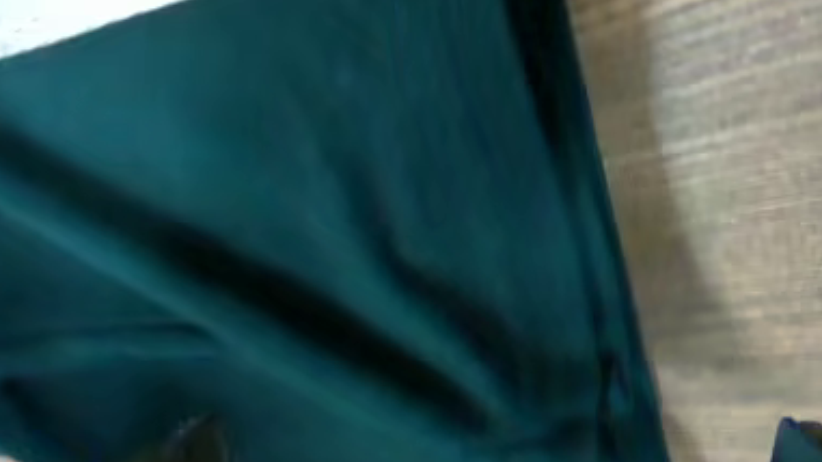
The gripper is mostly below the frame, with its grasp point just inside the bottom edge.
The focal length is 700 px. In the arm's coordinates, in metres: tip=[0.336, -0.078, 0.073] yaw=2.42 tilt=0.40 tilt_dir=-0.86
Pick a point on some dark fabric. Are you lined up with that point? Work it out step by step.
Dark fabric: pixel (244, 210)
Spot straight below the gripper: (658, 219)
Error right in the image: about -0.128 m
Error up in the image: about -0.018 m
Image right, in the arm's axes = (cos(yaw), sin(yaw)) = (cos(2.42), sin(2.42)) = (-0.751, 0.661)
Image up, in the arm's axes = (-sin(yaw), cos(yaw)) = (-0.661, -0.751)
Move = error right * image right + error up * image up = -0.128 * (-0.751, 0.661) + (-0.018) * (-0.661, -0.751) = (0.108, -0.071) m
Target = tip + move = (0.336, -0.078) + (0.108, -0.071) = (0.444, -0.149) m
Distance to move = sqrt(0.108^2 + (-0.071)^2) = 0.129 m
Lined up (within 0.02 m)? 0.129 >= 0.02, so no
